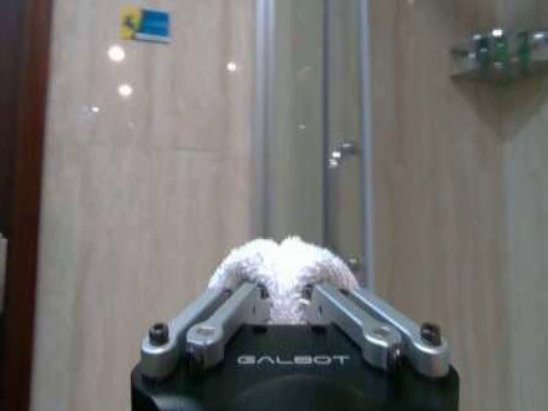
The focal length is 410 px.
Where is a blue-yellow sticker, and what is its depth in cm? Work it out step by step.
Position in the image: (140, 24)
Edge pixels: (121, 22), (168, 27)
Apparent span = √((168 - 121)² + (27 - 22)²) = 47 px
True span ≈ 11.8 cm
Depth = focal length × true span / apparent span = 410 × 11.8 / 47 = 102.9 cm
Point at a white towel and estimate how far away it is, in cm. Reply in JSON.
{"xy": [293, 264], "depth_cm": 18.3}
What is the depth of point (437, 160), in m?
1.27
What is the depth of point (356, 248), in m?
0.66
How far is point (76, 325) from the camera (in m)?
0.94
